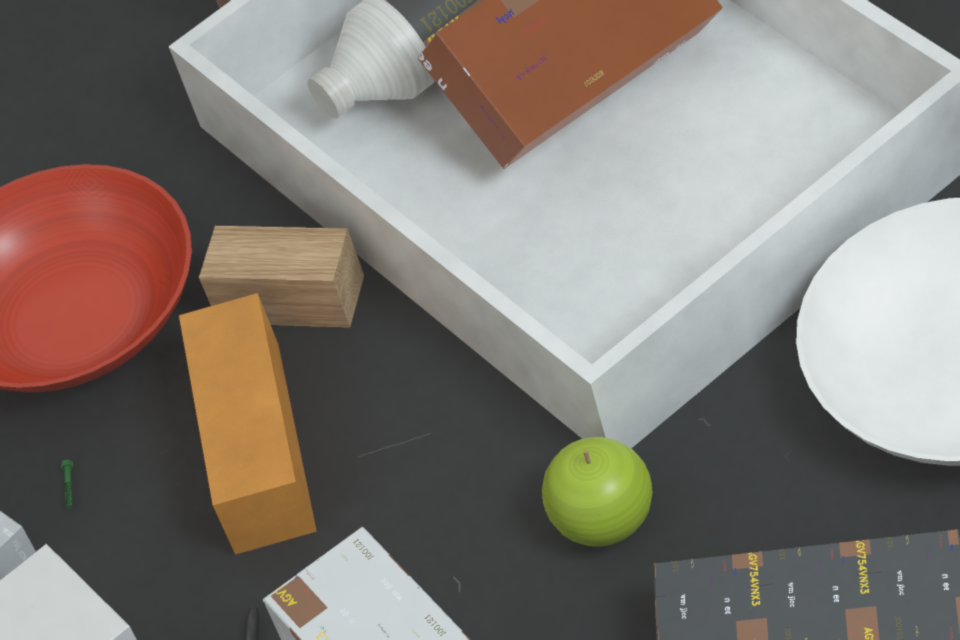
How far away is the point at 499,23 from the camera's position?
1.83 meters

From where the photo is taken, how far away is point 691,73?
189.7 centimetres

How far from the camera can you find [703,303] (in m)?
1.70

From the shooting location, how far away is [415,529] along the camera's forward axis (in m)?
1.72

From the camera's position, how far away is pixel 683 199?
183.4cm

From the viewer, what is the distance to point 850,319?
173.5cm

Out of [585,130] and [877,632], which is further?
[585,130]

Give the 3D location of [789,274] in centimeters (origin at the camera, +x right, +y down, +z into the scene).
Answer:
(17.7, -2.6, 174.2)

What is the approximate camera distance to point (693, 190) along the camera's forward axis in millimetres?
1837

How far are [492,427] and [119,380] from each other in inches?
9.40

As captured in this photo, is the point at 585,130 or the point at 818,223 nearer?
the point at 818,223

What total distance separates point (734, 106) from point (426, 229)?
0.669 feet

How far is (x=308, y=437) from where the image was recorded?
1.78m

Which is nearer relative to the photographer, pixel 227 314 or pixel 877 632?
pixel 877 632

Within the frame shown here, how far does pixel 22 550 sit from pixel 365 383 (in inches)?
8.76

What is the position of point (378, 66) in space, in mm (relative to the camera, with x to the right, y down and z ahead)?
(-63, -157, 1885)

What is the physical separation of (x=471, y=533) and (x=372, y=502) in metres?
0.07
